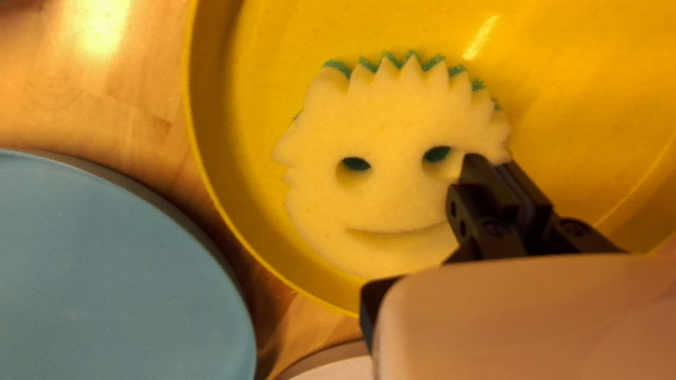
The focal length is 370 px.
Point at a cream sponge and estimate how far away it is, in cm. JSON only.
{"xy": [395, 116], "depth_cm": 14.5}
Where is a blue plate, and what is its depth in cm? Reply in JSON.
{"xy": [123, 309], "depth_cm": 24.7}
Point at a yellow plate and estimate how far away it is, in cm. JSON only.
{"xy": [571, 58], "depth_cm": 17.1}
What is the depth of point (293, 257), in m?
0.212
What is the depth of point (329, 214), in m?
0.167
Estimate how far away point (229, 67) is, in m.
0.173
